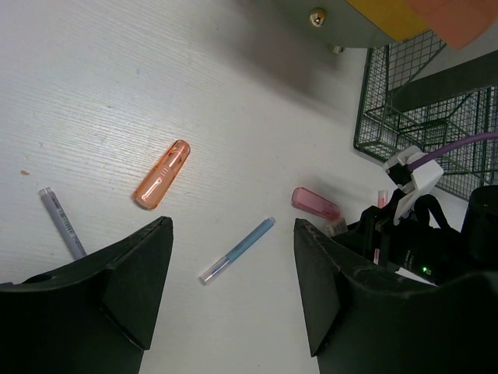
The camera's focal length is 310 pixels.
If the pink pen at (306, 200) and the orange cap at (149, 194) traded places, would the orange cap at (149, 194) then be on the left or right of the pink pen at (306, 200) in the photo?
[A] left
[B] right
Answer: B
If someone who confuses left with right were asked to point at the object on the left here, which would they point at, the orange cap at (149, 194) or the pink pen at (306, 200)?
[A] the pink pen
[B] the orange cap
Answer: A
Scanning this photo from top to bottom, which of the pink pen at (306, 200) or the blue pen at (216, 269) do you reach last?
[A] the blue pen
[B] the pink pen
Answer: A
